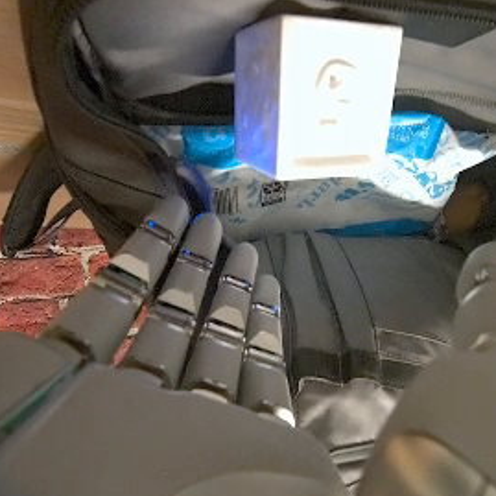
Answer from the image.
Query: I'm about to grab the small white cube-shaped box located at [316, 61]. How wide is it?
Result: Around 6.9cm.
